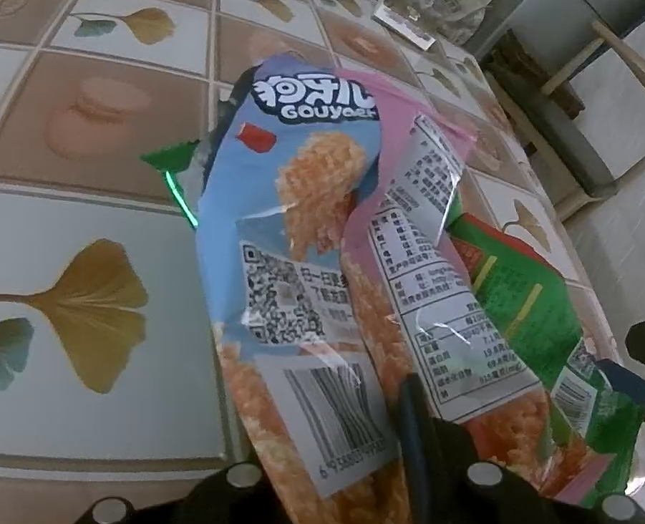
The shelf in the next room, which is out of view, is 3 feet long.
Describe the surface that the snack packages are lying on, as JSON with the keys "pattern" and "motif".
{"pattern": "tile-like squares in white and brown", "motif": "ginkgo leaves"}
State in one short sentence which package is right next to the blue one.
A pink package is right next to the blue one.
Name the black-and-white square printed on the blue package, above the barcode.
A QR code
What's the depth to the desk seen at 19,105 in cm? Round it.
15
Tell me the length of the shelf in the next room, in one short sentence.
The shelf in the next room is 3 feet long.
